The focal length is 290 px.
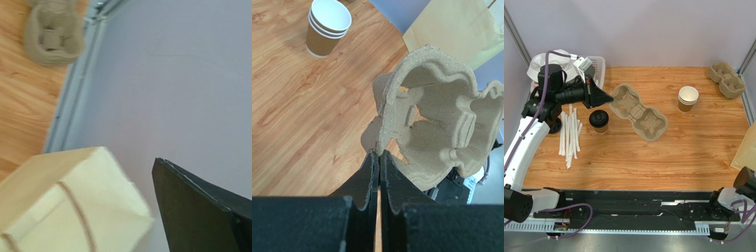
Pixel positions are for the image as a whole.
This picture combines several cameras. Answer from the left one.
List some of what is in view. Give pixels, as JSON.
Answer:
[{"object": "paper bag", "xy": [56, 242]}]

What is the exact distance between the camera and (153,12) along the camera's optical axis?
1.808ft

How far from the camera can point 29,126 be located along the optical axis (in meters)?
0.555

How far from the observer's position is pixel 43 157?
0.461 metres

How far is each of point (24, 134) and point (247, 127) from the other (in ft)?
1.285

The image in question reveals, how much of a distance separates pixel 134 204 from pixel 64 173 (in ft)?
0.312

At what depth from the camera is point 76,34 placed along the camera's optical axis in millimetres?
555

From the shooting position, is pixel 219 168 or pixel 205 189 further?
pixel 219 168

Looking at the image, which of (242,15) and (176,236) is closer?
(176,236)

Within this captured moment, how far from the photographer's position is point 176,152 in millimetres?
377

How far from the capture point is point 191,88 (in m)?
0.397

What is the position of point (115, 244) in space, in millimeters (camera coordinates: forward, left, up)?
(331, 13, -134)

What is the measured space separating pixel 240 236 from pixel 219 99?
0.952 feet

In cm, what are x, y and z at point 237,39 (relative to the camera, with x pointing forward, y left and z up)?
(36.6, -12.5, 9.9)

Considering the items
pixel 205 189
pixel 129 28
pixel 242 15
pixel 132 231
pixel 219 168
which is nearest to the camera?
pixel 205 189

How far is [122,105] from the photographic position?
20.46 inches

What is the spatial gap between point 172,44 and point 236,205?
0.404 meters

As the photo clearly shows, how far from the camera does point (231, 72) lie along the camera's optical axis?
0.356 metres
